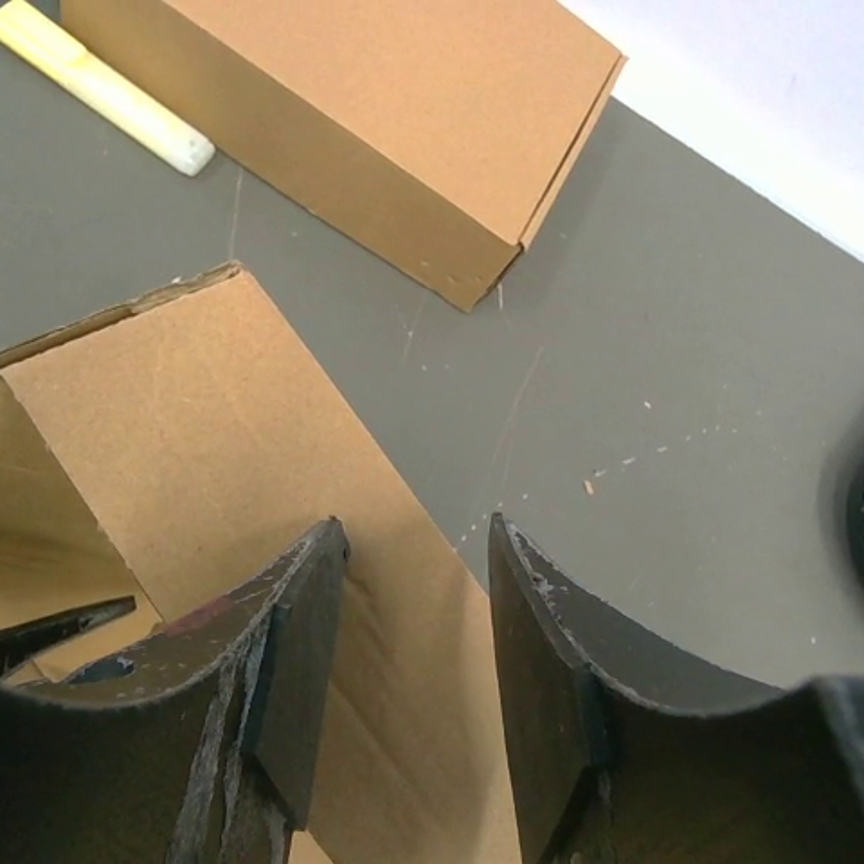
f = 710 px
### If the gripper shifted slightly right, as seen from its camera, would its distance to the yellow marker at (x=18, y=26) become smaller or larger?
larger

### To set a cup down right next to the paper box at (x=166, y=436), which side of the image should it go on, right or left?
left

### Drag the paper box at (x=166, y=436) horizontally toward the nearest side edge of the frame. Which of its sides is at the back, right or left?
right

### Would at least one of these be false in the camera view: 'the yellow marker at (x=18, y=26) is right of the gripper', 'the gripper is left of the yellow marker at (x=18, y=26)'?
yes

